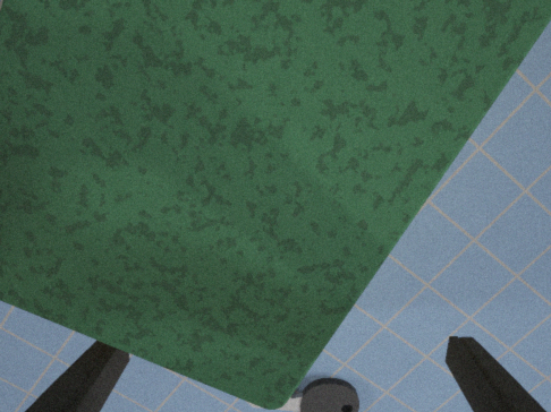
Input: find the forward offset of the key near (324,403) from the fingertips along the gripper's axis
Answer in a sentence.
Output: The forward distance from the fingertips along the gripper's pointing direction to the key near (324,403) is 21 mm.
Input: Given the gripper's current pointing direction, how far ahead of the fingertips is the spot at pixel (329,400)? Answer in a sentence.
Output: The approach depth from the fingertips to the spot at pixel (329,400) is about 21 mm.
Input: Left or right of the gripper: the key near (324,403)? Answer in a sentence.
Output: To reach the key near (324,403), the hand has to go right.
